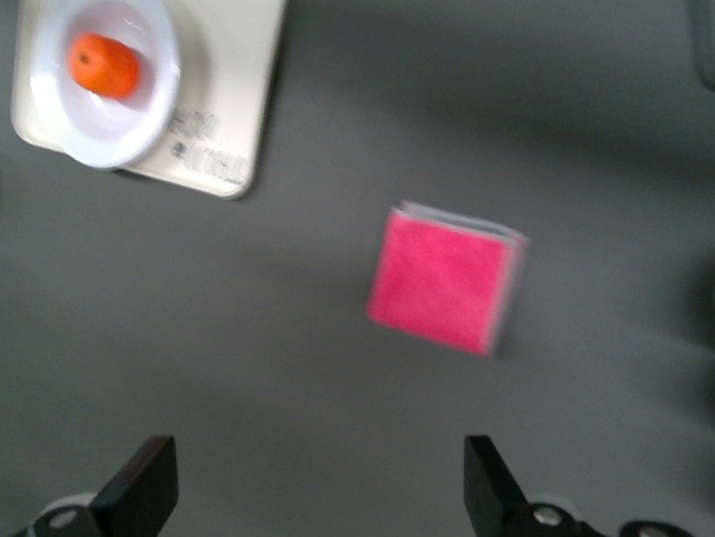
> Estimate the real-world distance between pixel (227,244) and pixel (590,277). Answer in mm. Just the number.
379
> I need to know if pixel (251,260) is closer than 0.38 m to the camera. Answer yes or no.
no
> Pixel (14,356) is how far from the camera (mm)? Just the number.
711
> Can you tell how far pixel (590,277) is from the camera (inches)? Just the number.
17
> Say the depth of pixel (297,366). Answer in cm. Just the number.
55
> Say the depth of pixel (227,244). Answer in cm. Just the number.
56
